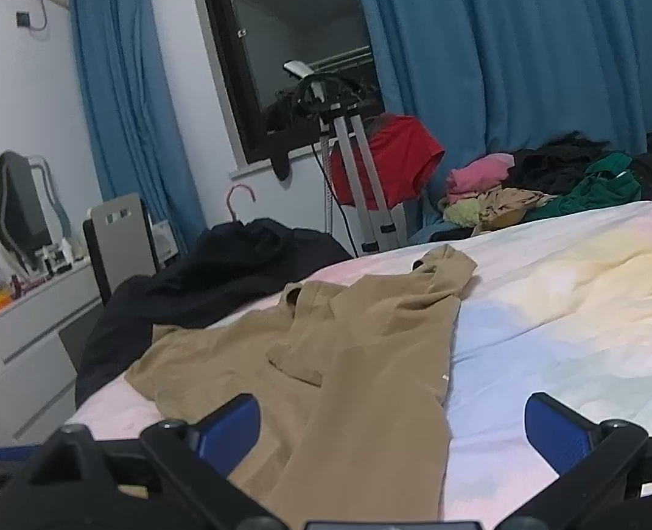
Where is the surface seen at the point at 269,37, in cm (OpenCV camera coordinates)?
(-28.3, -103.0, 187.3)

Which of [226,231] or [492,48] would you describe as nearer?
[226,231]

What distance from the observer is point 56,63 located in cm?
178.8

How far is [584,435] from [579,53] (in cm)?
174.8

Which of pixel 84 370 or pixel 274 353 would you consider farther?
pixel 84 370

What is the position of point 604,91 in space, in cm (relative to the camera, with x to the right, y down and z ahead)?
(101.2, -67.7, 137.5)

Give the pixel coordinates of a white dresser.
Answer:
(2,340)

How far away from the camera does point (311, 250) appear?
2.688 feet

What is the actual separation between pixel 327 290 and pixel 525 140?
4.191ft

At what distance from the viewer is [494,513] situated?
10.05 inches

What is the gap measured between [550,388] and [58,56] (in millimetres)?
2416

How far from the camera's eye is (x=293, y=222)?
6.434ft

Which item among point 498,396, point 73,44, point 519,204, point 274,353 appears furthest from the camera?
point 73,44

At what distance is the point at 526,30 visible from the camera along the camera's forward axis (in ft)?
4.56

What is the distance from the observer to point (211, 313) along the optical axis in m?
0.73

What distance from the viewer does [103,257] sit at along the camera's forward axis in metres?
1.38

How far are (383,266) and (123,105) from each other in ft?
5.65

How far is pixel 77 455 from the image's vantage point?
0.08m
